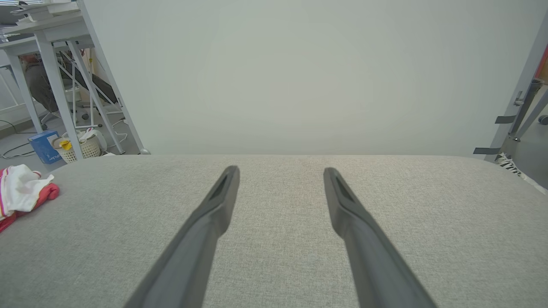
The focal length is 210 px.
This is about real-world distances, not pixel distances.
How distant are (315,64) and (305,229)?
1.344 ft

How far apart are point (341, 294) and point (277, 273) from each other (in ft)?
0.210

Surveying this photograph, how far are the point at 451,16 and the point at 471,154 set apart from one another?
0.356 meters

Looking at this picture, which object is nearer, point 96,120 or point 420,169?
point 420,169

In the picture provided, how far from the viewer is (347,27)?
46.5 cm

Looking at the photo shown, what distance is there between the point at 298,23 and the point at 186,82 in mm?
353

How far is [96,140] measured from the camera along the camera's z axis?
1.257m

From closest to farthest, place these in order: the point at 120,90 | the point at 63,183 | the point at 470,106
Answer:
the point at 63,183 < the point at 470,106 < the point at 120,90

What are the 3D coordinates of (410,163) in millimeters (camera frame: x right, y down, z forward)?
(257, 20, 389)

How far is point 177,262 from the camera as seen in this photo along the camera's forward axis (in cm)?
6.1

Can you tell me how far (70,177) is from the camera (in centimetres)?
43.3

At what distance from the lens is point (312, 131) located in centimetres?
60.7

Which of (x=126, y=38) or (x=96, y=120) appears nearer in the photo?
(x=126, y=38)

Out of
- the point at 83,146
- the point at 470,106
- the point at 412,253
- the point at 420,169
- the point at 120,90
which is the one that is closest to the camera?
the point at 412,253

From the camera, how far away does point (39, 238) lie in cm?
28.3

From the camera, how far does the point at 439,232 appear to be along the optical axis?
24.6 centimetres

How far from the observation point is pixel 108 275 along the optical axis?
227mm

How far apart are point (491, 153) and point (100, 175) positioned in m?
0.943

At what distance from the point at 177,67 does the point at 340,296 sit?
25.54 inches

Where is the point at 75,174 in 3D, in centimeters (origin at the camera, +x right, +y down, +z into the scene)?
(-42.9, 4.7, 44.5)

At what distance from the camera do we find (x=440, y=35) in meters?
0.439

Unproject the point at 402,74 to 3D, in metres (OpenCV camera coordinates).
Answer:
(0.307, -0.184, 0.489)

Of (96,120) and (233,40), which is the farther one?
(96,120)
